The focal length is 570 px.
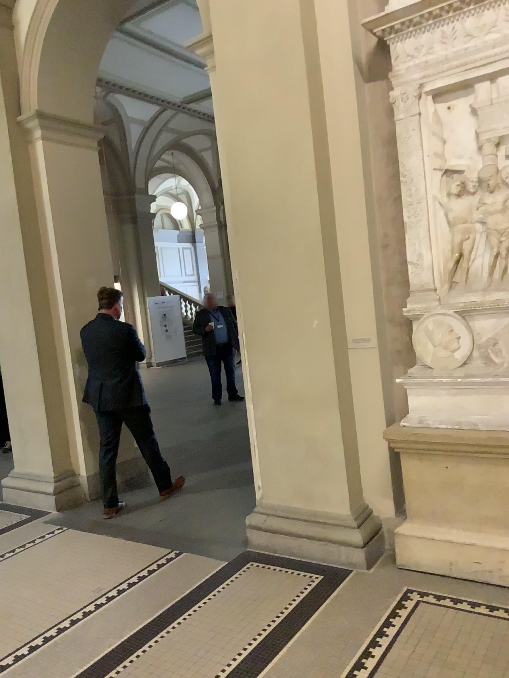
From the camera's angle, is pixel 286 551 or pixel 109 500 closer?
pixel 286 551

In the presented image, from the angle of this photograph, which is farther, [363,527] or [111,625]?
[363,527]

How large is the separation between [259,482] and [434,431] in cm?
116

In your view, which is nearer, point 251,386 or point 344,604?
point 344,604

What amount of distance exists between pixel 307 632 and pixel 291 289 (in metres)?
1.76

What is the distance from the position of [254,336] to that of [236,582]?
4.56 ft

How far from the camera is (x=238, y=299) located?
3479 mm

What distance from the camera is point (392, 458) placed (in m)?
3.27

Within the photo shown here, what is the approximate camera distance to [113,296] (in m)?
4.38

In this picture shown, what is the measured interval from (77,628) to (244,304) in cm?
195

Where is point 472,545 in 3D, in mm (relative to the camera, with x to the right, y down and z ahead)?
(1081, 1043, 2824)

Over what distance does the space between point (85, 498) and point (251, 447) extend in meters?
1.96

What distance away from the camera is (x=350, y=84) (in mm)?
3135

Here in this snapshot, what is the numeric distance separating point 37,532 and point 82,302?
1.91 metres

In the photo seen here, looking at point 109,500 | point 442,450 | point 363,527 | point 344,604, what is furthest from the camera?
point 109,500

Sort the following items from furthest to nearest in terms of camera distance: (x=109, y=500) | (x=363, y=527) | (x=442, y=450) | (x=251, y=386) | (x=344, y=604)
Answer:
1. (x=109, y=500)
2. (x=251, y=386)
3. (x=363, y=527)
4. (x=442, y=450)
5. (x=344, y=604)

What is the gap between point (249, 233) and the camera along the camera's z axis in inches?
134

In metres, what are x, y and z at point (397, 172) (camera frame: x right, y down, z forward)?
(0.79, -0.92, 3.15)

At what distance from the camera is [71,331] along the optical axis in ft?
15.6

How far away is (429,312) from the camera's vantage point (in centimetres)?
298

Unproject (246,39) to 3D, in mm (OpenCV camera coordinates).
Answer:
(-51, -1701, 3230)

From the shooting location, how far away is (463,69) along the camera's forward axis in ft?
9.11

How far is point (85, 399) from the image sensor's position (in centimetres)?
448
